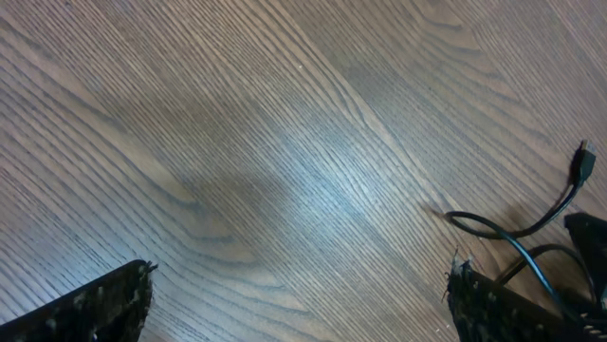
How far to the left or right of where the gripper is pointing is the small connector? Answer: Estimate: 28.1cm to the right.
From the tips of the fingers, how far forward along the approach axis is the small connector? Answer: The small connector: 21.1cm.
